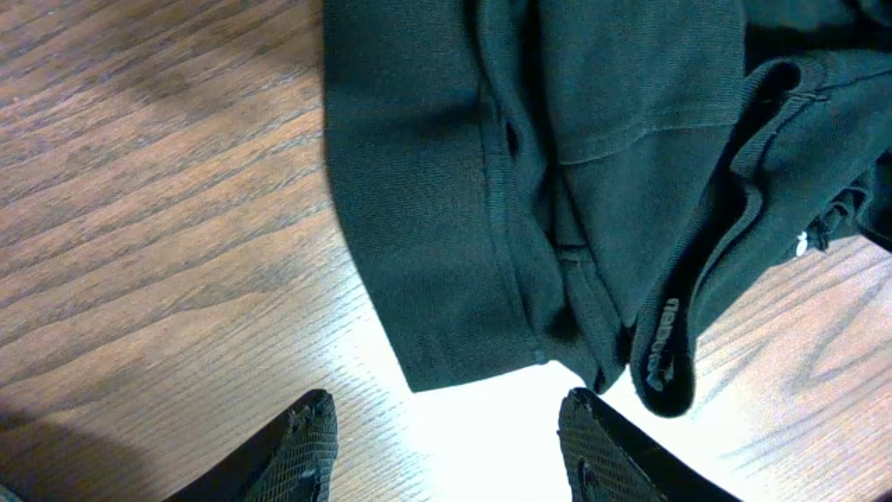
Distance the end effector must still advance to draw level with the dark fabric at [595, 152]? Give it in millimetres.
Around 90 millimetres

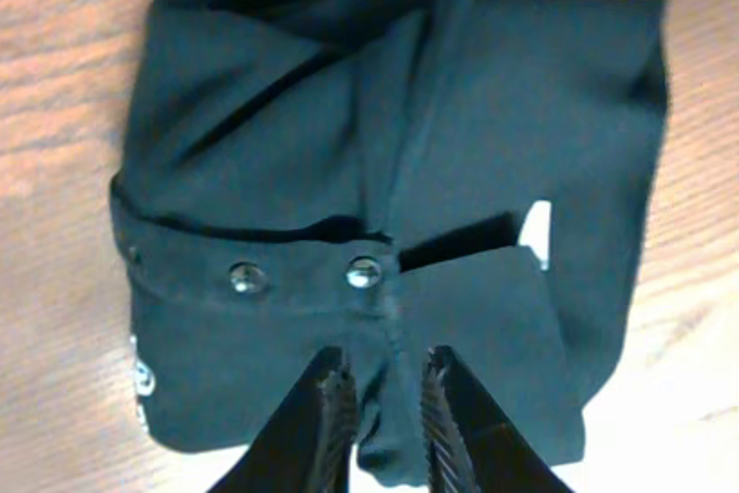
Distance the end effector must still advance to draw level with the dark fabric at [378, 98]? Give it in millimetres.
Around 110 millimetres

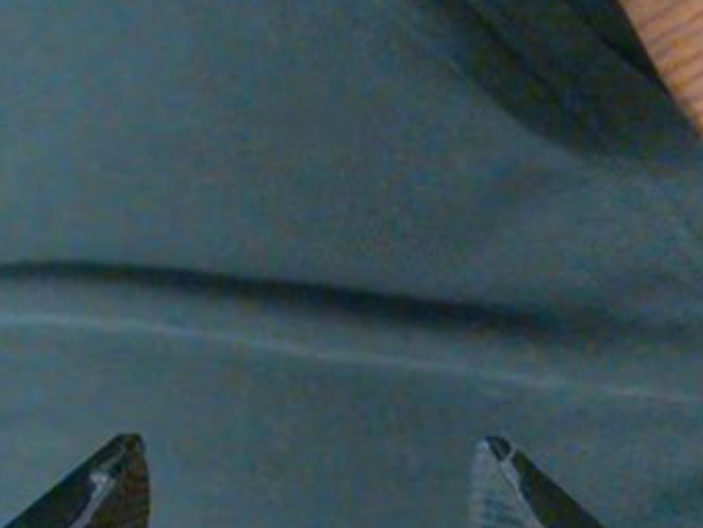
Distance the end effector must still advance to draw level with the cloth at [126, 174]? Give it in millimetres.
Around 168 millimetres

